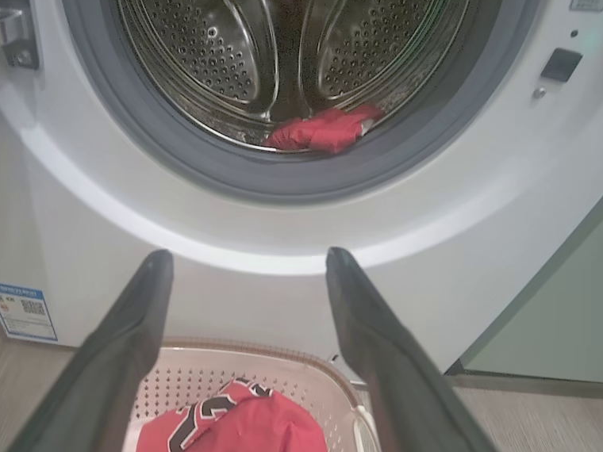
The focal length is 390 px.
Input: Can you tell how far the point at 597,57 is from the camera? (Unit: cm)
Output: ~31.4 cm.
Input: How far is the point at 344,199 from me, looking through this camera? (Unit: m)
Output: ~0.394 m.
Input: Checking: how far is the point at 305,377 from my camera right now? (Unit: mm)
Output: ~464 mm.
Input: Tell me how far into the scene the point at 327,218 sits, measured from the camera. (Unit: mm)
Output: ~406 mm.
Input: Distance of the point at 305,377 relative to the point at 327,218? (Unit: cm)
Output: ~20.0 cm.
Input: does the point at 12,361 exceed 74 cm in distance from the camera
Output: No.
